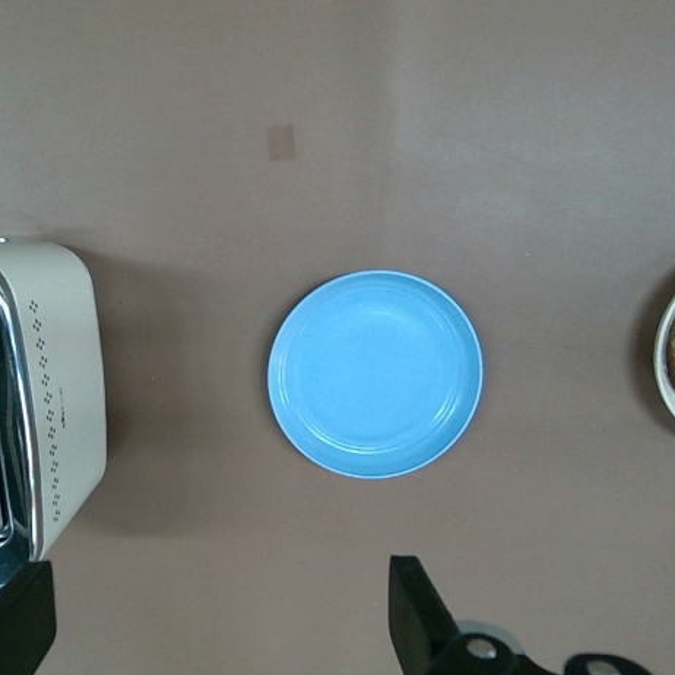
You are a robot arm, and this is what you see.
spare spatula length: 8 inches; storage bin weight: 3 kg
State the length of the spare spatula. The spare spatula is 8 inches long.
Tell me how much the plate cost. I can't tell the plate's price from the photo.
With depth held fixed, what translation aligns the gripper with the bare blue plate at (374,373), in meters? Right: 0.117 m and up: 0.014 m.
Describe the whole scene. An empty round blue plate lies near the middle of a plain, brownish-grey surface. A white appliance with a shiny metal edge and small dark marks on its side is partly visible at the left, and the pale rim of a round container shows at the right edge. Dark gripper parts reach in from the bottom.
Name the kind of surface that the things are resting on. A plain brownish-grey surface
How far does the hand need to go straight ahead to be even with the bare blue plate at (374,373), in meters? 0.379 m.
